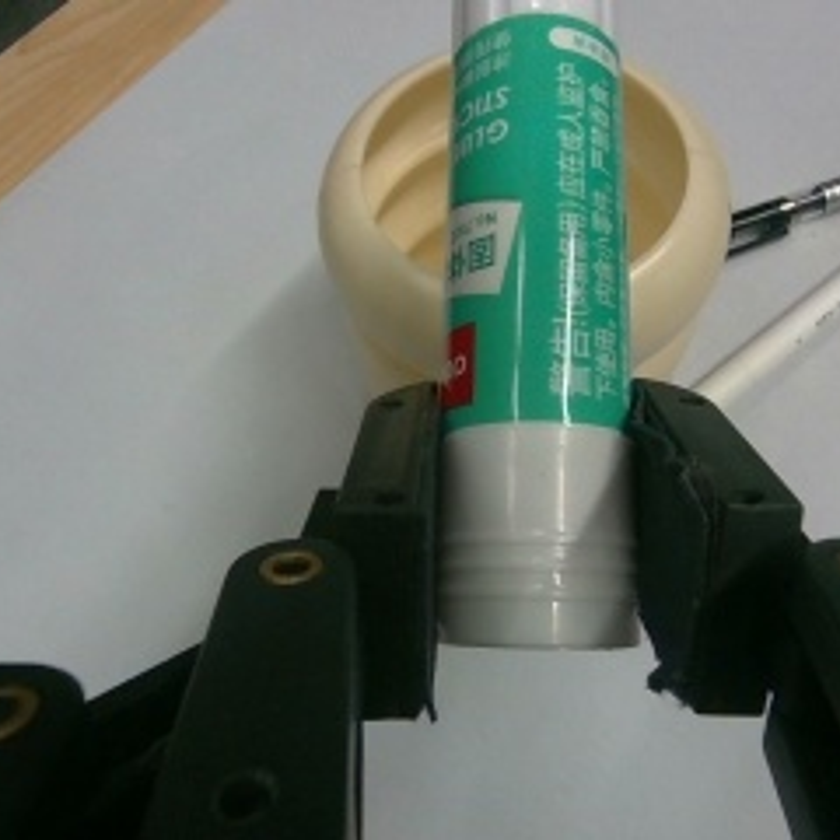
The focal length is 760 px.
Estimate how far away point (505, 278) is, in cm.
9.8
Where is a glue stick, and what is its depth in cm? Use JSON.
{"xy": [537, 586], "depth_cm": 8.8}
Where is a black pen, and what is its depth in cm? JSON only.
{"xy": [757, 222], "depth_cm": 28.0}
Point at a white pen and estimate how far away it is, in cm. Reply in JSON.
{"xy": [785, 337], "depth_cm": 25.7}
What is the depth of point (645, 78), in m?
0.190
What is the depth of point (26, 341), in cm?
28.2
